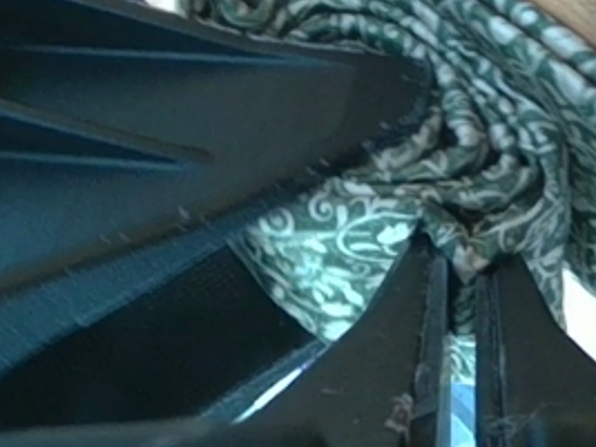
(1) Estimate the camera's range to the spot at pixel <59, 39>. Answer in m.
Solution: 0.164 m
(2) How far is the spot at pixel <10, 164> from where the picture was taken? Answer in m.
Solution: 0.153 m
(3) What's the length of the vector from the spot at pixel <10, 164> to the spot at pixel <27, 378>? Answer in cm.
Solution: 3.8 cm
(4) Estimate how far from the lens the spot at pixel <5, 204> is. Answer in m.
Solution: 0.148 m
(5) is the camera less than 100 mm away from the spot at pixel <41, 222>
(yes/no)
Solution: no
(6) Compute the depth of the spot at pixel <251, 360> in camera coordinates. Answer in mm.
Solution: 169 mm
